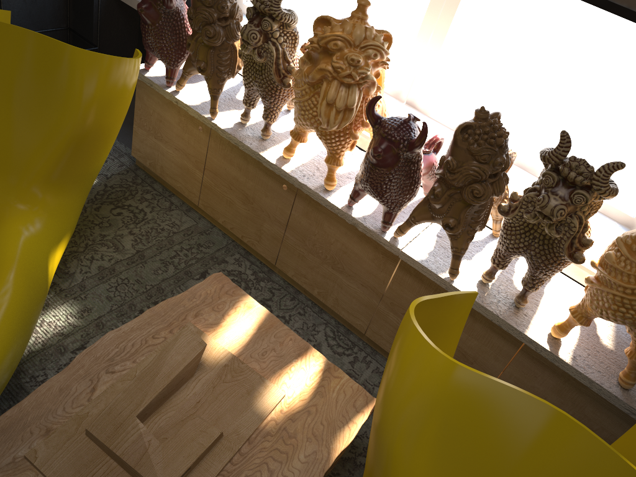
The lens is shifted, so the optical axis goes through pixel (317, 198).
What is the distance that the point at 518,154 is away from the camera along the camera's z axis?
2.39 m

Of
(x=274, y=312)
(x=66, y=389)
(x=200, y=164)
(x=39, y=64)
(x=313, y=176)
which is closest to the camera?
(x=66, y=389)

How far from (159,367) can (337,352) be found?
0.85m

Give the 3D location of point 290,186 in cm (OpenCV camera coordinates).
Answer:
(-10, -4, 202)

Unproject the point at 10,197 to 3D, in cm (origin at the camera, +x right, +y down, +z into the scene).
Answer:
(-93, 0, 167)

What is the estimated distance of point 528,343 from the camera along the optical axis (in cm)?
161

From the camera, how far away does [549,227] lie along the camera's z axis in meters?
1.44

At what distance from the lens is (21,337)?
145 cm

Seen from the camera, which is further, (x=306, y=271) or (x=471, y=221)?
(x=306, y=271)

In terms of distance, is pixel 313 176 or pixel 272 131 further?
pixel 272 131

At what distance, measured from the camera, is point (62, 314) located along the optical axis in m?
1.87

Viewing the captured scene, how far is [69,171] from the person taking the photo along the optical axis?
1.70m

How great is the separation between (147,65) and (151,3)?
0.32 metres

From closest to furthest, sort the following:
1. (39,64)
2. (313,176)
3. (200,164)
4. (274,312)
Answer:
(39,64)
(313,176)
(274,312)
(200,164)

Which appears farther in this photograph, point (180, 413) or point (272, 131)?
point (272, 131)

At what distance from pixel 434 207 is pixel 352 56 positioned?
509mm

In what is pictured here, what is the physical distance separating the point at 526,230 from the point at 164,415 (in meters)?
1.08

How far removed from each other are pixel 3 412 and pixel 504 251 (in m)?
1.52

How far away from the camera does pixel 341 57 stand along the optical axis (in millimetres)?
1589

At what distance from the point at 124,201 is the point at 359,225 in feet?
3.71

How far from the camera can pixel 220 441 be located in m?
1.34

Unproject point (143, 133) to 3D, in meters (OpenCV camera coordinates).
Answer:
(-0.78, -0.29, 2.45)

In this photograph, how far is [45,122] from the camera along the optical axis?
1.61 metres
